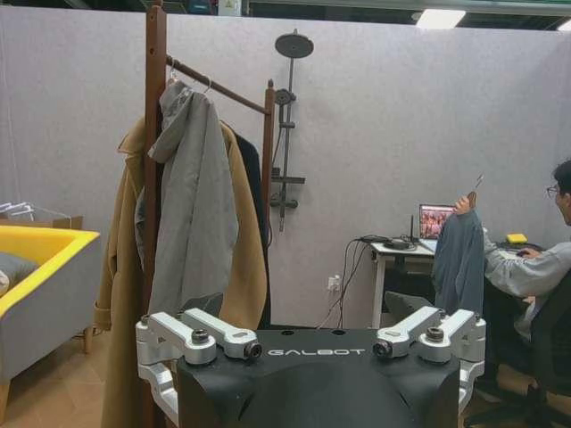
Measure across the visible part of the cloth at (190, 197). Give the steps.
True span ≈ 18.1 cm
Opposite edges: (161, 197), (233, 197)
Span in pixels = 233 - 161 = 72 px
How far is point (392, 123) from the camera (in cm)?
241.3
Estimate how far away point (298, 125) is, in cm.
243.8
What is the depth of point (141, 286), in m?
1.061
